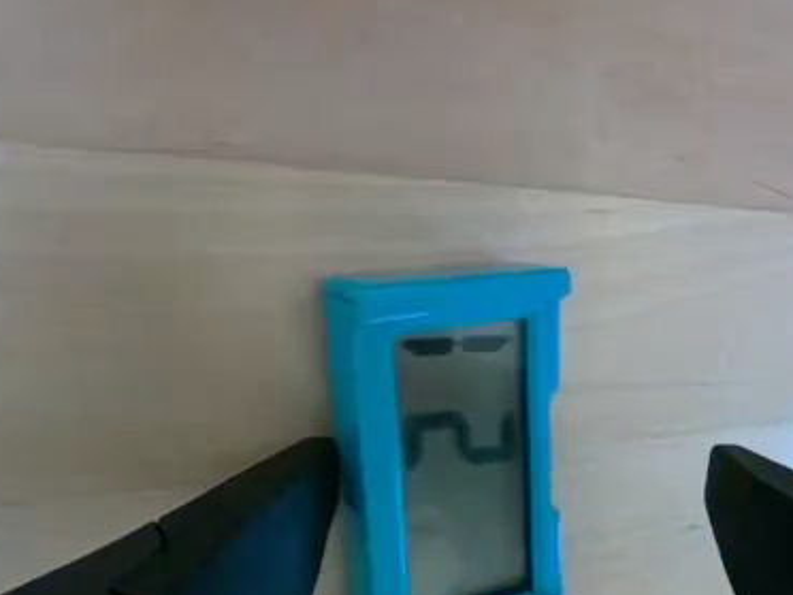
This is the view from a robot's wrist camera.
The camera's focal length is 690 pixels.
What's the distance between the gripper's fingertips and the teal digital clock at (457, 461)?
1.3 cm

